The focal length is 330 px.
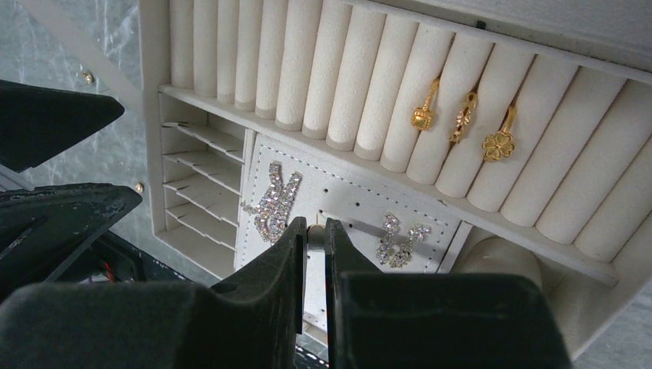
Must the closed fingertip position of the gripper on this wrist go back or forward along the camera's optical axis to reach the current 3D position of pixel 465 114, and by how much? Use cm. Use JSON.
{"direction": "back", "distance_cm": 2.8}

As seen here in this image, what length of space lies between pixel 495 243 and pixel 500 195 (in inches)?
1.54

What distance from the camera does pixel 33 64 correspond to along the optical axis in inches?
14.75

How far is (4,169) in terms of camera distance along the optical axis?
0.20m

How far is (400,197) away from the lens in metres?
0.14

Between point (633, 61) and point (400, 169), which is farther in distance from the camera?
point (400, 169)

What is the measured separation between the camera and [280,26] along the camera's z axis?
5.71 inches

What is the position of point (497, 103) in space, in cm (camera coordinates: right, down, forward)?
(5.8, -2.8, 11.7)

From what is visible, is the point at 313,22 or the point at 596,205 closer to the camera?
the point at 596,205

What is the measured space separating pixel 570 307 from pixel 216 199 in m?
0.19

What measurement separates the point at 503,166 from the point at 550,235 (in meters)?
0.03

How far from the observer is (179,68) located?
0.574 ft

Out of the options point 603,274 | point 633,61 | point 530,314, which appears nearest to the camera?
point 530,314

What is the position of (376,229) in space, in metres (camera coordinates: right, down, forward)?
(0.020, 0.021, 0.151)

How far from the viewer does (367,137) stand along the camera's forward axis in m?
0.14

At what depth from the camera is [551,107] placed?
110mm

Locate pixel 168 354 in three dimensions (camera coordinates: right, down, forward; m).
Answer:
(-0.016, 0.017, 0.032)

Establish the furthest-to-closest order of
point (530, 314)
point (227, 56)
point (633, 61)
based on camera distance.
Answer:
point (227, 56)
point (633, 61)
point (530, 314)

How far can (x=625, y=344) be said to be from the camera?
0.19m

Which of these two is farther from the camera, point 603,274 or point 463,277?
point 603,274

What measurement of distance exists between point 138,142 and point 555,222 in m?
0.36

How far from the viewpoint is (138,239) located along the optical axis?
1.345ft

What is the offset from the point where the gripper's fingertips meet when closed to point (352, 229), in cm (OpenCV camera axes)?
(1.5, 0.3, 0.8)

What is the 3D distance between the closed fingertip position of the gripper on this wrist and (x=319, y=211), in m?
0.01

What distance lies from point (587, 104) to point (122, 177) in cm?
41.8

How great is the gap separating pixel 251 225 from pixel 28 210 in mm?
94

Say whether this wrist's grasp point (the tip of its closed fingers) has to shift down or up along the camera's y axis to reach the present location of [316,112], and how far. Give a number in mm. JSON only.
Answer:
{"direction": "up", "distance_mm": 50}
